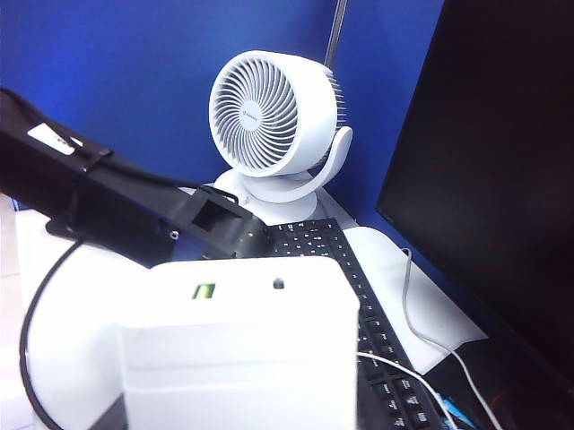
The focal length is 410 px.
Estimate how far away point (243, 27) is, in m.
0.724
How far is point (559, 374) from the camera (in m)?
0.397
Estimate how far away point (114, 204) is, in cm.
24.0
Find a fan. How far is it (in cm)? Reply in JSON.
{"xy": [275, 103], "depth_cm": 61.5}
